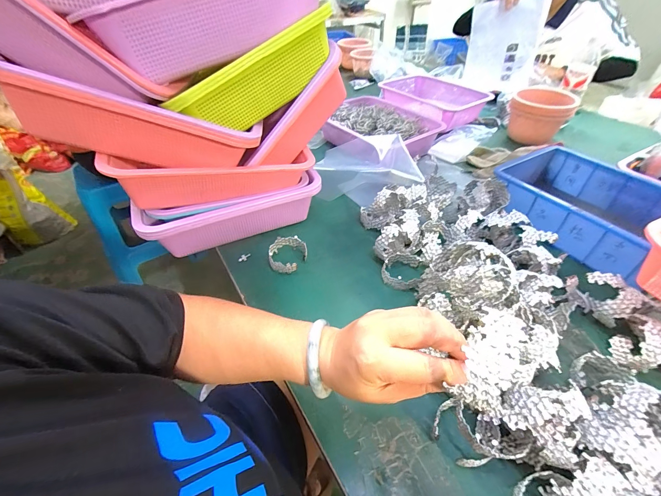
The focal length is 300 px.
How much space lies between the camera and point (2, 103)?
1.795 metres

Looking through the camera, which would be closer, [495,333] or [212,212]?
[495,333]

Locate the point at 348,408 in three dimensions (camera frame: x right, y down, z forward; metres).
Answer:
(0.020, 0.180, 0.339)

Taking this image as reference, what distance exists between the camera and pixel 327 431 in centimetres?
32.2

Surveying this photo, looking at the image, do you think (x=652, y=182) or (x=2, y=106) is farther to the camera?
(x=2, y=106)

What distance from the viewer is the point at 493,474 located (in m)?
0.293

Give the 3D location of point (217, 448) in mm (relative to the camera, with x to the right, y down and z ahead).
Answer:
(-75, 133, 200)

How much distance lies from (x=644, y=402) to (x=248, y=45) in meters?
0.566

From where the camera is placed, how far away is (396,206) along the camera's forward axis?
22.83 inches

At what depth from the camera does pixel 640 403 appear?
0.951 ft

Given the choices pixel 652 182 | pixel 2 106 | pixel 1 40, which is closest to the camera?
pixel 1 40

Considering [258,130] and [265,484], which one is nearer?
[265,484]

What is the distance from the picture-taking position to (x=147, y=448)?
0.553 ft

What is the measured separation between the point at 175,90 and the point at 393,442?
481 mm

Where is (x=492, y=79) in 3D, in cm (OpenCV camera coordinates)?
(55.8, -58.2, 104.1)

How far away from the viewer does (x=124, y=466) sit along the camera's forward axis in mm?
154

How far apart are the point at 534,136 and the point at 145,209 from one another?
0.909m

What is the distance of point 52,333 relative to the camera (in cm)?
17.3

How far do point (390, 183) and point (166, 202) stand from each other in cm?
43.2

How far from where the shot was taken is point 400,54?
4.052 feet

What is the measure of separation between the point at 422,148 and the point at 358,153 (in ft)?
0.548

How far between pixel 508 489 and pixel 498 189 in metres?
0.455

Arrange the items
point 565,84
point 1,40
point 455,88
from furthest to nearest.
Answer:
point 455,88 → point 565,84 → point 1,40
